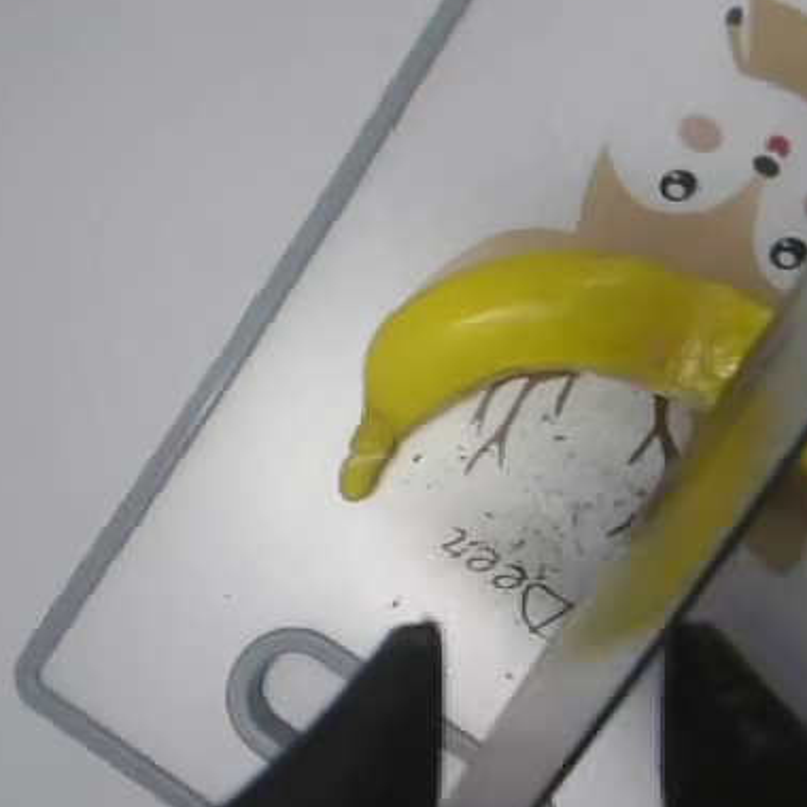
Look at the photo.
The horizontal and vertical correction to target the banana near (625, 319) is 2.1 cm to the right and 0.1 cm up.
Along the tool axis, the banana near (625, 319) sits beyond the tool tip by 17.4 cm.
